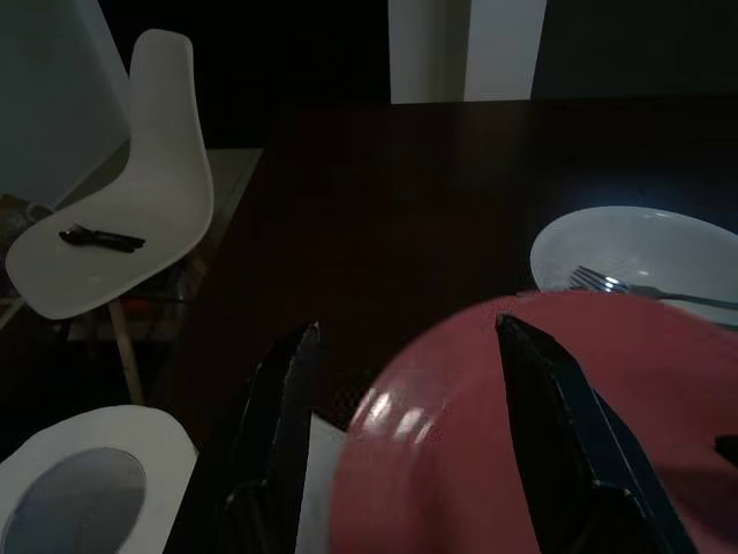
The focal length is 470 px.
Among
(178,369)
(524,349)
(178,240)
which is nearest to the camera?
(524,349)

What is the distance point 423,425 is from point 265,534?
0.14 m

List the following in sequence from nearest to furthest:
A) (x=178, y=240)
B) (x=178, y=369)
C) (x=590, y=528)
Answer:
(x=590, y=528), (x=178, y=369), (x=178, y=240)

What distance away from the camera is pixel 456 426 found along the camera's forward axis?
0.20 meters

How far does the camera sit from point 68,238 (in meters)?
0.95

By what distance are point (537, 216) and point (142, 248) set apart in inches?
30.49

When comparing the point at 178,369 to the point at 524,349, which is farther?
the point at 178,369

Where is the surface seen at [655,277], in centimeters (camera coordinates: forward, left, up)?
(34.5, -21.0, -0.2)

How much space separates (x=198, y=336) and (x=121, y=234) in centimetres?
71.4

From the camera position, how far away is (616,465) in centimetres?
6.6

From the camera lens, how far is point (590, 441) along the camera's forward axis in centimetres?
6.9

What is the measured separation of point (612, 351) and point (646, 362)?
1.5cm

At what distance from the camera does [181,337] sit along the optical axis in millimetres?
357

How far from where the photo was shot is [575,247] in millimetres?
354

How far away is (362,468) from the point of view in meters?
0.18

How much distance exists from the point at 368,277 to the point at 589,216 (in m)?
0.18

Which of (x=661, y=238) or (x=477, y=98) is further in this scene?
(x=477, y=98)

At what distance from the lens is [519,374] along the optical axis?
0.312ft

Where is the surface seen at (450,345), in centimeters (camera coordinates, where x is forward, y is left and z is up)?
(21.3, -3.6, -3.2)

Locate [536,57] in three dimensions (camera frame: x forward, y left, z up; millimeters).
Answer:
(896, -317, 419)

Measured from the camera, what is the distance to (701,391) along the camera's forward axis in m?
0.20

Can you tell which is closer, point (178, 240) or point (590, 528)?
point (590, 528)

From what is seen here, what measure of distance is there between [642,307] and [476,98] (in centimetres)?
83.4
